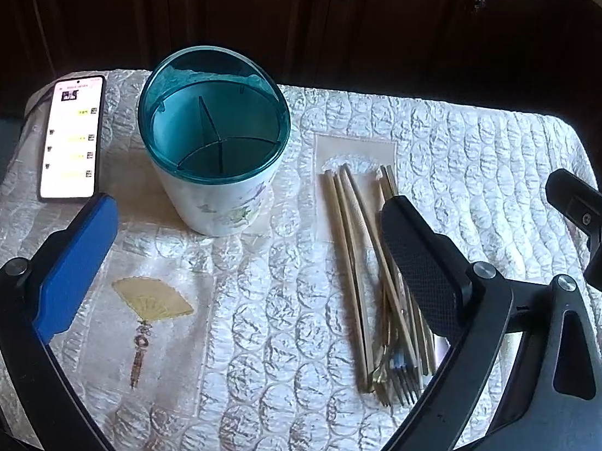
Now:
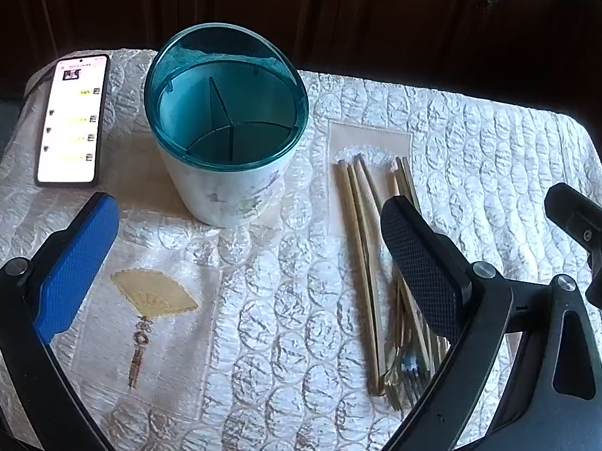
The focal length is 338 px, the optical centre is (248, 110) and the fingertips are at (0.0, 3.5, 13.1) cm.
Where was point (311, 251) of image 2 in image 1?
[299, 257]
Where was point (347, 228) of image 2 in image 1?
[333, 234]
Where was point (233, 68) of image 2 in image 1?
[220, 87]
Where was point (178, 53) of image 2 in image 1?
[169, 74]
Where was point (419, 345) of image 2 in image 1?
[406, 343]
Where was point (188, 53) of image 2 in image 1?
[179, 73]
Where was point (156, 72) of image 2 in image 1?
[149, 93]
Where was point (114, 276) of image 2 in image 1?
[116, 283]
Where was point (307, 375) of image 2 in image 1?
[298, 373]
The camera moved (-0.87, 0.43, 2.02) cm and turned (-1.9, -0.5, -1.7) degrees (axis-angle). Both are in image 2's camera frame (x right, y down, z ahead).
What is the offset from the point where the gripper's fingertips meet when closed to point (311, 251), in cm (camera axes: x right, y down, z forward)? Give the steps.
Same point in image 1: (299, 257)
Lens distortion: small
Corrected for the turn = (299, 257) rotated by (1.9, 0.5, 1.7) degrees = (297, 246)
Parallax in x = 297 - 311 = -14 px
Pixels from centre = 297 - 248 = 49 px
Depth = (focal length × move right - pixels from centre × move ahead) / parallax = (338 × (-0.87) - 49 × 2.02) / (-14) = (-294.06 - 98.98) / (-14) = -393.04 / (-14) = 28.1 cm
Right of the camera ≈ 5.6 cm
Down from the camera ≈ 12.6 cm
Offset = (right, down, depth) - fingertips = (5.6, 12.6, 28.1) - (0.0, 3.5, 13.1) = (5.6, 9.1, 15.0) cm
Would closing now pinch that exact spot? no
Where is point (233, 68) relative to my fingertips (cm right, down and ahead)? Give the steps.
Same point in image 1: (220, 87)
Lens distortion: small
Corrected for the turn = (220, 87) rotated by (1.9, 0.5, 1.7) degrees = (224, 75)
Parallax in x = 224 - 233 = -9 px, too small to triangulate
Depth ≈ 28.9 cm
Right of the camera ≈ -1.4 cm
Down from the camera ≈ -3.7 cm
Offset = (right, down, depth) - fingertips = (-1.4, -3.7, 28.9) - (0.0, 3.5, 13.1) = (-1.4, -7.2, 15.8) cm
Would closing now pinch that exact spot? no
